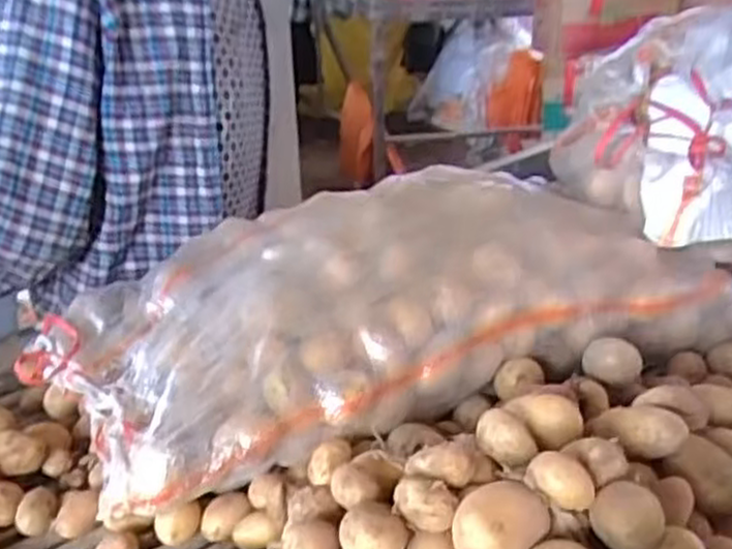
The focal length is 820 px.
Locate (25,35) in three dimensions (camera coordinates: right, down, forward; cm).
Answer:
(-33.3, -22.5, 85.5)

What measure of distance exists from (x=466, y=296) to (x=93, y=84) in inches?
17.34

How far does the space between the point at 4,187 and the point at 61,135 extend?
7.7 cm

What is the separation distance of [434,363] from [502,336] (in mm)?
78

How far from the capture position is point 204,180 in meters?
0.979

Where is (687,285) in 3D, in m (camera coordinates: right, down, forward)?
(0.322, 0.016, 0.828)

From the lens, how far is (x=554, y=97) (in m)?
2.597

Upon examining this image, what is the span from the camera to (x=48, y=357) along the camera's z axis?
0.816m

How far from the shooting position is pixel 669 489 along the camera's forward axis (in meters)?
0.537

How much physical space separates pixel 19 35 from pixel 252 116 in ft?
0.938

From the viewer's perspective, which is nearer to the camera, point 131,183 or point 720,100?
point 720,100

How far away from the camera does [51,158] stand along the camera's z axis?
866mm

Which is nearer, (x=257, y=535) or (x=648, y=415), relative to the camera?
(x=648, y=415)

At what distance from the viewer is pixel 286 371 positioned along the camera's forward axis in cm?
67.2

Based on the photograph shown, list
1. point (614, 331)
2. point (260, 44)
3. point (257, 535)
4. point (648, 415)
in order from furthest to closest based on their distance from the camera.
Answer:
point (260, 44), point (614, 331), point (257, 535), point (648, 415)

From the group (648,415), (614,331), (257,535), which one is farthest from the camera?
(614,331)

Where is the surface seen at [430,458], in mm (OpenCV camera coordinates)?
(43, 123, 529)

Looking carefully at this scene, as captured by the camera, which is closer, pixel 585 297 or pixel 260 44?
pixel 585 297

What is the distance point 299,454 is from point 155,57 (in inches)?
17.96

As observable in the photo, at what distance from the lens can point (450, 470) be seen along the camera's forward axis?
0.524 meters

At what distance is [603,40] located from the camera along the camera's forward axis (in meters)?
2.465

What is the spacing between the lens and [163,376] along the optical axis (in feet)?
2.355

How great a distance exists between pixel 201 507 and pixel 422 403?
0.216 metres
